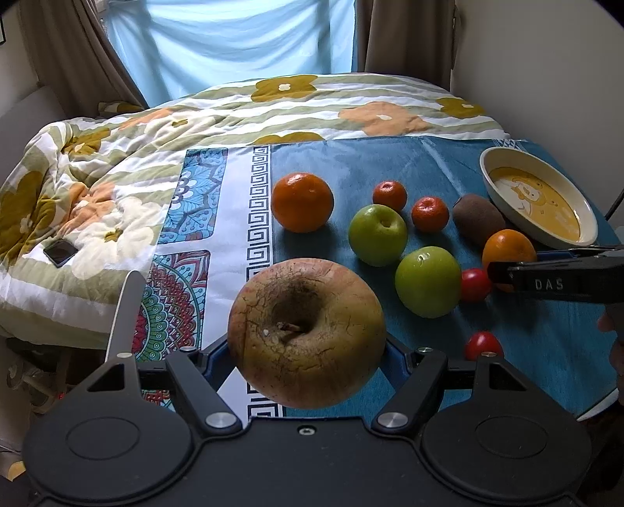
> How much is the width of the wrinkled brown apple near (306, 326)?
6.4 centimeters
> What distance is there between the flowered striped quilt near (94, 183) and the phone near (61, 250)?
30.6 centimeters
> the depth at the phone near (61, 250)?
57.6 centimeters
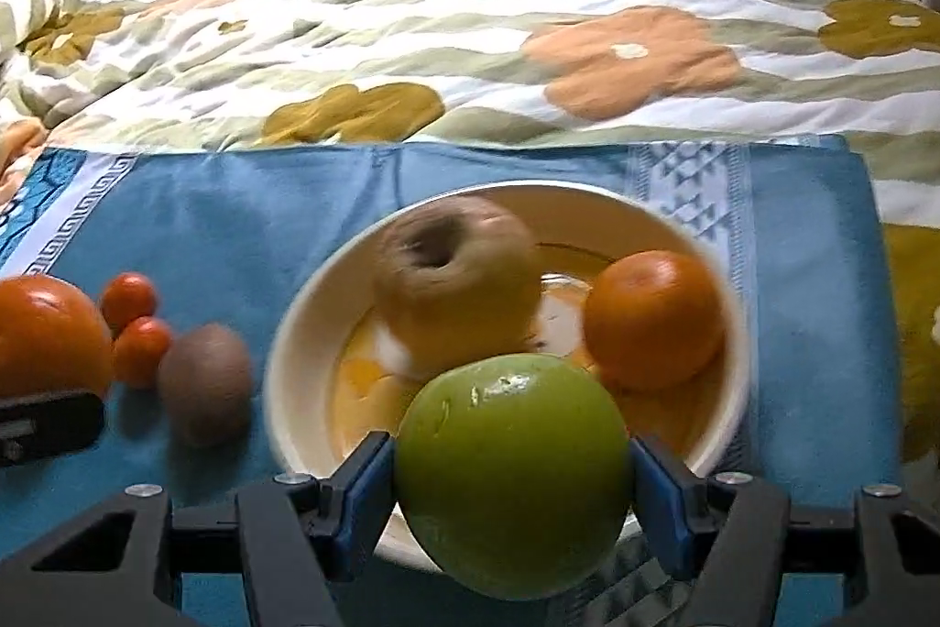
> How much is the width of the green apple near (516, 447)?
4.5 centimeters
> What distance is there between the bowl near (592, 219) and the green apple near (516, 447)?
23.2 centimeters
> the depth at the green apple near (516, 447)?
11.9 centimeters
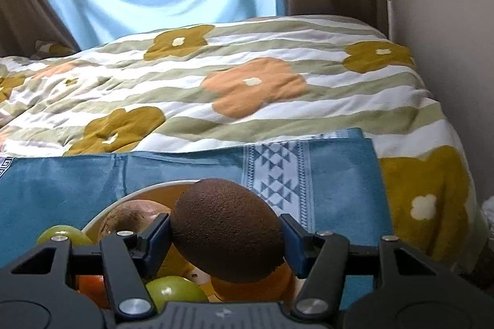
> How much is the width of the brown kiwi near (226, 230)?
5.4 centimeters
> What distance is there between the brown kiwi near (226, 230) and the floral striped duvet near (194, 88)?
75.6 centimeters
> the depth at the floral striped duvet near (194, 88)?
84.5 centimeters
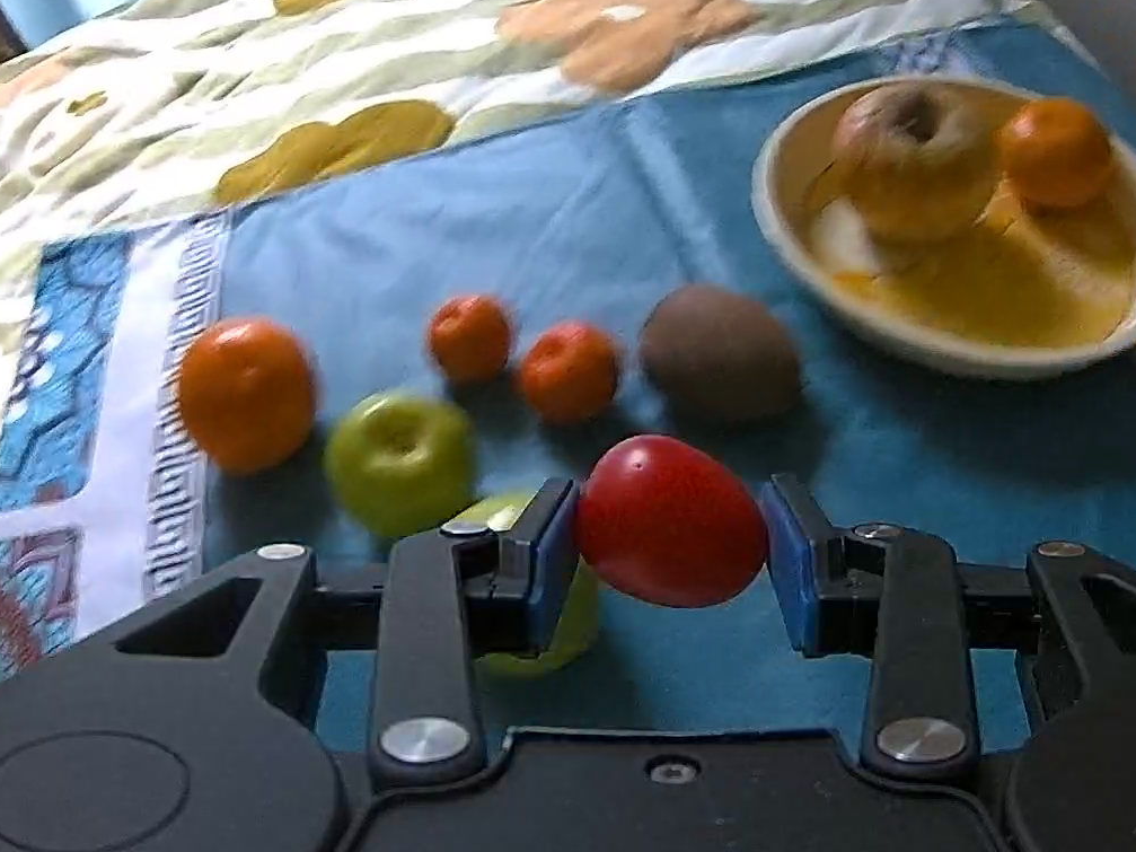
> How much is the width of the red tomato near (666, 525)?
3.3 centimeters
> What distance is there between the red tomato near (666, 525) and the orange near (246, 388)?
21.9 centimeters
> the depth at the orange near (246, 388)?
28.5 centimeters
